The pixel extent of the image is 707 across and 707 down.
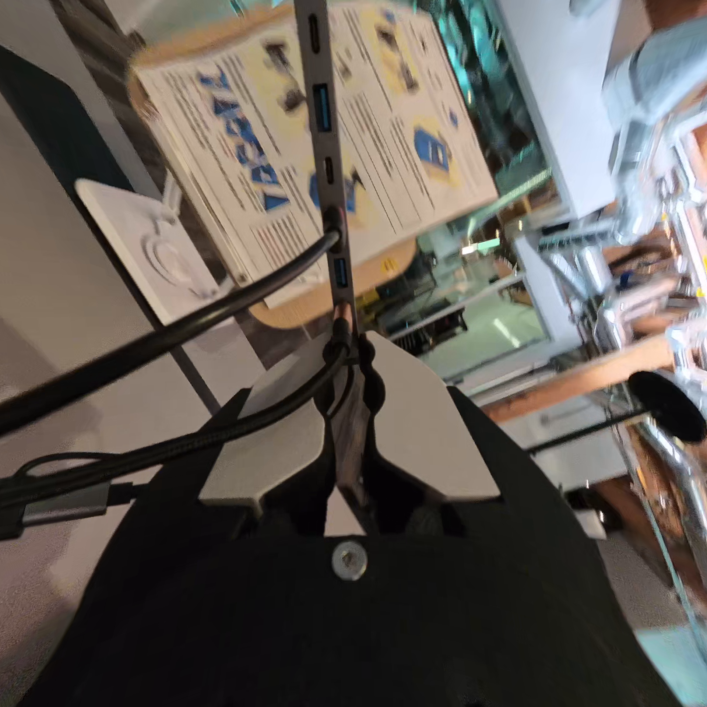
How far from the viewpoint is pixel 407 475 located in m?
0.07

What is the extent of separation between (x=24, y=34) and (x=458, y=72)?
458.7 cm

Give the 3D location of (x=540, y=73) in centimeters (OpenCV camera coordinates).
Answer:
(131.0, -196.1, 207.5)

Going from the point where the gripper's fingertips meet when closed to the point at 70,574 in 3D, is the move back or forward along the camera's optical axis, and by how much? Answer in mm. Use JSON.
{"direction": "forward", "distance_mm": 70}

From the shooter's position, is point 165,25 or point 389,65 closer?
point 389,65

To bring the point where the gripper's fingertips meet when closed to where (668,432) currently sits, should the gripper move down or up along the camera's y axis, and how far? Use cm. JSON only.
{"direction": "down", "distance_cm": 40.6}

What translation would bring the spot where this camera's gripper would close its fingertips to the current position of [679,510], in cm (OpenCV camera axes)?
(427.1, 206.8, 373.9)

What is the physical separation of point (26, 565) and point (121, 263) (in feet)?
1.05

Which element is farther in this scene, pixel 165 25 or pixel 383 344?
pixel 165 25

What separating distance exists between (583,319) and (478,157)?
3.93 meters

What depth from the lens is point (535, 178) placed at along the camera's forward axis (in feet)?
10.90

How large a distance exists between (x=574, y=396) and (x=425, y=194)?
296.5cm

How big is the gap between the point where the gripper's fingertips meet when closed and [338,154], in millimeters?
76

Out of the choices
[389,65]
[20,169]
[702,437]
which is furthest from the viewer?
[702,437]

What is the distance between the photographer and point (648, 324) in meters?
2.80

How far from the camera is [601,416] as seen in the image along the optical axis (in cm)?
455.4

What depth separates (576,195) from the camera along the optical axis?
2234 mm

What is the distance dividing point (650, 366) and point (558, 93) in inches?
88.22

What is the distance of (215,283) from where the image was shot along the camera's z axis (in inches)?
20.87

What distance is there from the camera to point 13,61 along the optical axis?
356mm

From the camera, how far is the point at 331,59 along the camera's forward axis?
0.291ft

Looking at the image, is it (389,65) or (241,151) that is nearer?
(241,151)

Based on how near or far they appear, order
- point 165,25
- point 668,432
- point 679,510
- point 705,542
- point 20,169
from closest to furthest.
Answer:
point 20,169 → point 668,432 → point 165,25 → point 705,542 → point 679,510

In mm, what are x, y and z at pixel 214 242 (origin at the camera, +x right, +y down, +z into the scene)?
(-157, -125, 336)

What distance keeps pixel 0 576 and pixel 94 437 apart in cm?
10.3

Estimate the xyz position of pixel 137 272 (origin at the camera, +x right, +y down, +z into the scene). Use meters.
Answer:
(-0.280, -0.105, 0.384)

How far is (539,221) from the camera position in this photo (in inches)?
109.40
